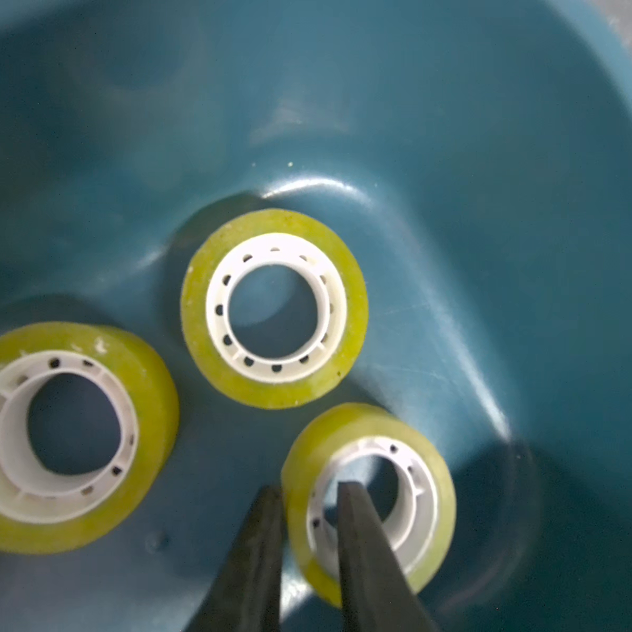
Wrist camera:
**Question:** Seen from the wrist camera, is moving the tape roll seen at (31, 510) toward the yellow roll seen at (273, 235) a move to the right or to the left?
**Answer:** right

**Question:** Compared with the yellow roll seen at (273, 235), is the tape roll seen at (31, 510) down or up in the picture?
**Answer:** down

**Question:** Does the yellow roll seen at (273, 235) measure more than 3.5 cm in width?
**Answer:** Yes.

